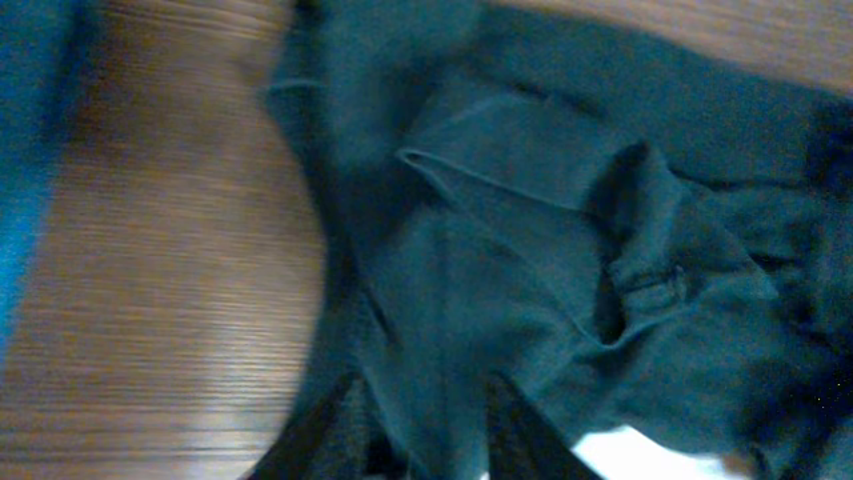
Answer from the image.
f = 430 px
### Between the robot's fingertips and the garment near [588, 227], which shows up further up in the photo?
In the photo, the garment near [588, 227] appears further up.

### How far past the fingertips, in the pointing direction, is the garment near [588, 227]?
Close to 9.9 cm.

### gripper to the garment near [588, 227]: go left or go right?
Looks like right.

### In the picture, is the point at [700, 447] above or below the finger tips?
The point at [700, 447] appears below the finger tips in the picture.

